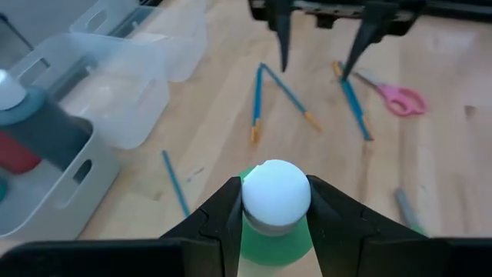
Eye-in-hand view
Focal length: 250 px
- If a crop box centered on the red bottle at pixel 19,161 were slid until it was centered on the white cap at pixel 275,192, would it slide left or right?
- right
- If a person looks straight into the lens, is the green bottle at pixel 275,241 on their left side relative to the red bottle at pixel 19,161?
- yes
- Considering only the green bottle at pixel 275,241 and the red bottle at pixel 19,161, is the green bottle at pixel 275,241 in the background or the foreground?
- the foreground
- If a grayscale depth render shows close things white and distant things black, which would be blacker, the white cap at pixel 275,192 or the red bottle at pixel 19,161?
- the red bottle
